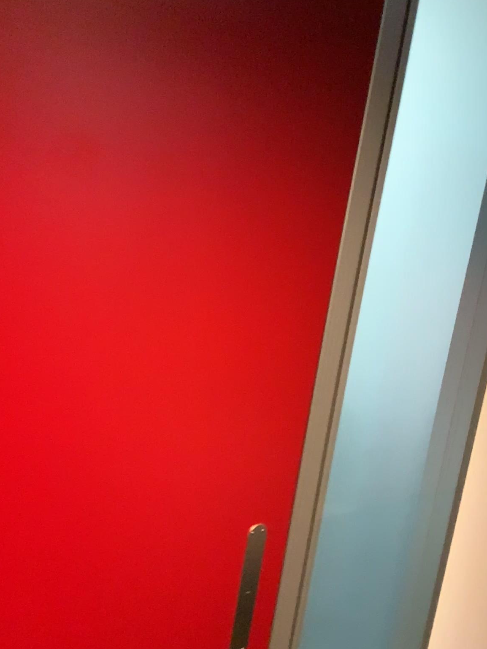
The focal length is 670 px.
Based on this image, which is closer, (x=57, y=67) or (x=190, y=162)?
(x=57, y=67)

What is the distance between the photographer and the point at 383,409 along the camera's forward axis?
1.37 m

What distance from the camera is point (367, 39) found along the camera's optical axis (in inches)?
38.3

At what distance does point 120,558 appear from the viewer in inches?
35.3

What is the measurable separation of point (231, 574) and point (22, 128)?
28.4 inches

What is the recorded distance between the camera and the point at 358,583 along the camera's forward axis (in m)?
1.45

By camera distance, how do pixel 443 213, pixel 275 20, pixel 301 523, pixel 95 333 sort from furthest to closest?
pixel 443 213
pixel 301 523
pixel 275 20
pixel 95 333

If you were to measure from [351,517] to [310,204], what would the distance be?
0.71 meters

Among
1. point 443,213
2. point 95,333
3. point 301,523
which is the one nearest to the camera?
point 95,333

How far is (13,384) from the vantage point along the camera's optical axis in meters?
0.74

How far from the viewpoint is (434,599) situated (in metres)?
1.50

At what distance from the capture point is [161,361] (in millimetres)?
868

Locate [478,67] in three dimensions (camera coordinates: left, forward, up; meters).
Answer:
(-0.46, 1.33, 0.51)

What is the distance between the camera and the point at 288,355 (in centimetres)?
101

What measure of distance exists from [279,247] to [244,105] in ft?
0.66

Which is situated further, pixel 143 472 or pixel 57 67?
pixel 143 472

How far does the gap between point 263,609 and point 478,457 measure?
0.64m

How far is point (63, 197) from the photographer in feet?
2.41

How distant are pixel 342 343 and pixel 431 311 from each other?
413mm

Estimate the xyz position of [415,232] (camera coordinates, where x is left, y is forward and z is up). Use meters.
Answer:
(-0.34, 1.33, 0.18)

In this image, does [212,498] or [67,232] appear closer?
[67,232]

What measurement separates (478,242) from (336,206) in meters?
0.53

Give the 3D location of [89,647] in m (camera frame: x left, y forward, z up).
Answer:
(0.21, 0.89, -0.43)
